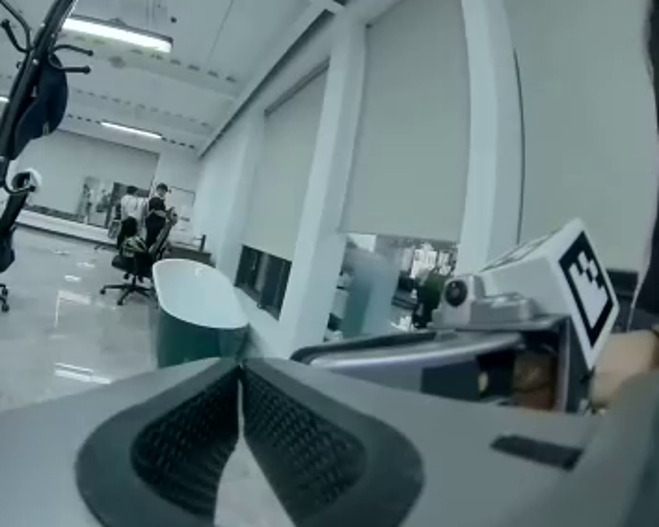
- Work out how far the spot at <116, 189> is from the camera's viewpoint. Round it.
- I'd estimate 345 cm.
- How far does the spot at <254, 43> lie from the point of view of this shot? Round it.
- Maybe 220 cm.
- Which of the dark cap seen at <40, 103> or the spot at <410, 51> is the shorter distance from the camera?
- Pretty sure it's the dark cap seen at <40, 103>.
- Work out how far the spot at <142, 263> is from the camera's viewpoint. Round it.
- 266 cm or so.
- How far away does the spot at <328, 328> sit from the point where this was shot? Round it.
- 198 cm, roughly.
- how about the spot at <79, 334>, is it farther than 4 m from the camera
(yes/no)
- no
